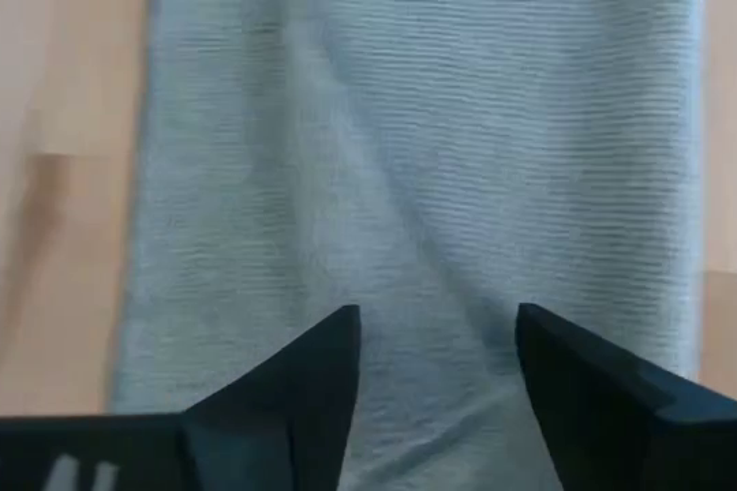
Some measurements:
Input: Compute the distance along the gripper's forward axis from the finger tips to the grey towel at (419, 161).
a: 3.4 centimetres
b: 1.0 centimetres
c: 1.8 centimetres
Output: a
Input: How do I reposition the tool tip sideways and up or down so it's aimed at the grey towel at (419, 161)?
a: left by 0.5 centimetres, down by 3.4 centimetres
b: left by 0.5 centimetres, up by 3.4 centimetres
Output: b
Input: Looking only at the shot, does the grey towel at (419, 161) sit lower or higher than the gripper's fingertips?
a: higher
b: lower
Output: a
